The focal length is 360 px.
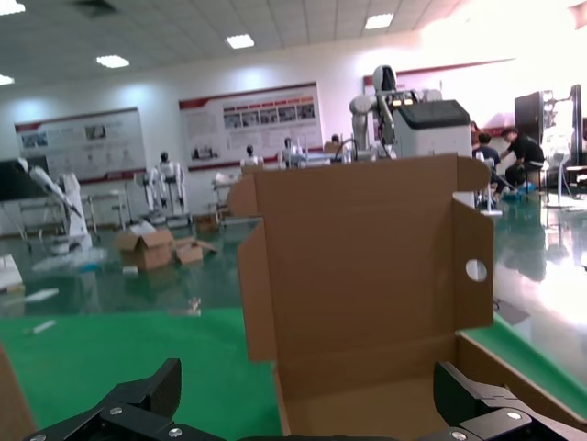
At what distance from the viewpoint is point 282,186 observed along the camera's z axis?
372mm

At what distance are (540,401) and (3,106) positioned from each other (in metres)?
8.765

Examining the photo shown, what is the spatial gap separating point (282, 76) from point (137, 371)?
6.225 metres

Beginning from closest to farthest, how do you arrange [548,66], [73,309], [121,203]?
[73,309]
[548,66]
[121,203]

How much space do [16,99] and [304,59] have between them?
5.353 meters

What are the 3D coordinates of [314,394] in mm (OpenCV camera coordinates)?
(22, 202, 420)

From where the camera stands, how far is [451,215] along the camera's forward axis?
1.353 ft

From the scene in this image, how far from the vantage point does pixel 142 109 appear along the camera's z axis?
6419 mm

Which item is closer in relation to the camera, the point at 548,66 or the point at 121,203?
the point at 548,66

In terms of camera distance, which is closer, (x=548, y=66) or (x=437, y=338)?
(x=437, y=338)

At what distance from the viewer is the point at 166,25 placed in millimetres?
4898

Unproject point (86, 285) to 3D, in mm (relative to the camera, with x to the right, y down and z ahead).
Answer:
(-1937, 582, 3307)

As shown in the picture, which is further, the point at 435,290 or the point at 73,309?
the point at 73,309

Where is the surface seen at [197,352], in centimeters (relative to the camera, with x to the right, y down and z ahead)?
(-15.2, 20.2, 55.6)

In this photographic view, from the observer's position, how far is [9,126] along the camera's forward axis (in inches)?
260.99

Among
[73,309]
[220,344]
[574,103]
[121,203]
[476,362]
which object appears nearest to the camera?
[476,362]

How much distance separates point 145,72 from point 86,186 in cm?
233.9

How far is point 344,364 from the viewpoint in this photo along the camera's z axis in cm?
41.9

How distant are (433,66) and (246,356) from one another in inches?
250.01

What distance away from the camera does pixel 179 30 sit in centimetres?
508.0

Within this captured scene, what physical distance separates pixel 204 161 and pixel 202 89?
1.247 m

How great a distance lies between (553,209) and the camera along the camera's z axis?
12.889 feet

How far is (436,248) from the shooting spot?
41.5 cm
